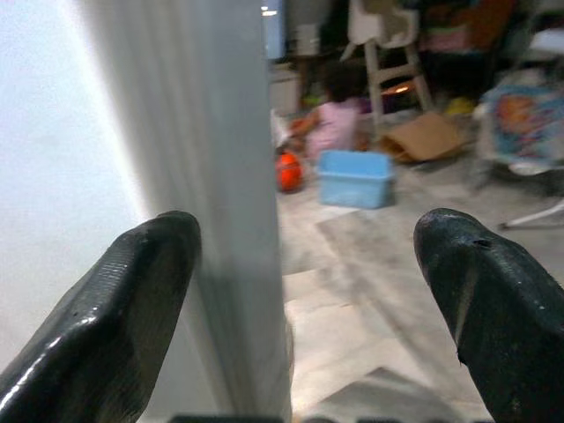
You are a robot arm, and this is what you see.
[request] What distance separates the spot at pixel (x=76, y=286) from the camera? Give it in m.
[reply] 0.064 m, roughly.
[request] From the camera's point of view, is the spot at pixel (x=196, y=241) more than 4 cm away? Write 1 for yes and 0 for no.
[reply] 1
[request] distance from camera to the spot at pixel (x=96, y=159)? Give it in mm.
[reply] I'd say 93 mm.
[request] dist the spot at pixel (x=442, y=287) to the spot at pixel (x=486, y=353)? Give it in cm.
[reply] Around 1.9 cm.
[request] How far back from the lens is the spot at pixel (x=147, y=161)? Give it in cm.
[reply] Around 9.4 cm.
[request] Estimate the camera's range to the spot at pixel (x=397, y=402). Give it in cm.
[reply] Close to 88.1 cm.
